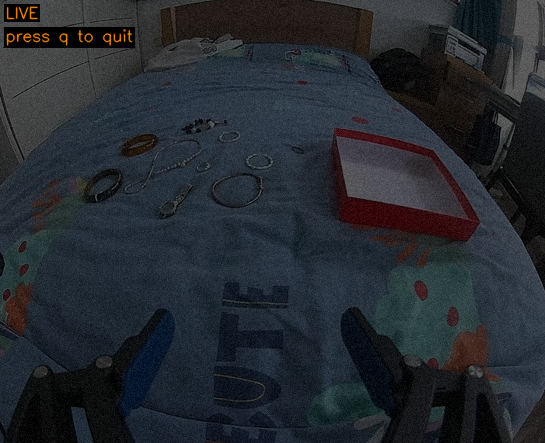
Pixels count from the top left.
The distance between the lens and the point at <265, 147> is 15.8 in.
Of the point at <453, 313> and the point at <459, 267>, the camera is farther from the point at <459, 267>.
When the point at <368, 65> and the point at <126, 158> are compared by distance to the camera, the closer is the point at <126, 158>.
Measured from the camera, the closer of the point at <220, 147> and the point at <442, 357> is the point at <442, 357>.
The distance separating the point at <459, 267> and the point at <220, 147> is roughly 15.7 in.
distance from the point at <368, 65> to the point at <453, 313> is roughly 63.3 in
